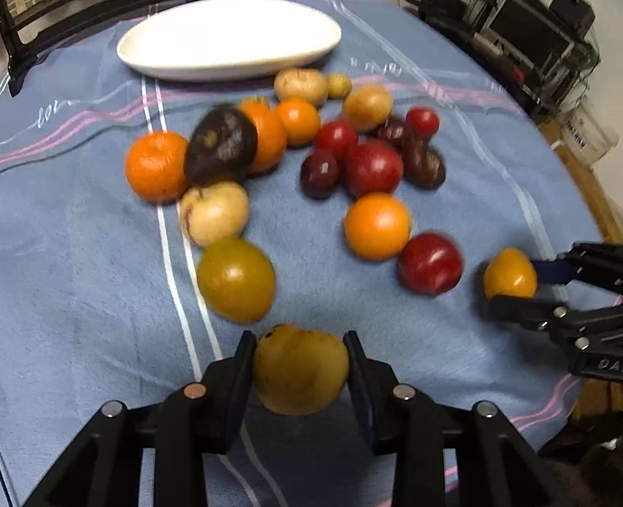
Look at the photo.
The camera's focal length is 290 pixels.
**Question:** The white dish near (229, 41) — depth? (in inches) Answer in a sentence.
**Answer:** Measured from the camera, the white dish near (229, 41) is 10.0in away.

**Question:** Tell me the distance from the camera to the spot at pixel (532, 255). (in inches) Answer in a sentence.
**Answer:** The z-distance from the camera to the spot at pixel (532, 255) is 8.1in.

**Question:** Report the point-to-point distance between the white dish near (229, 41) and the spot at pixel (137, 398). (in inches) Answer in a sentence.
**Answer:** The real-world distance between the white dish near (229, 41) and the spot at pixel (137, 398) is approximately 13.9in.

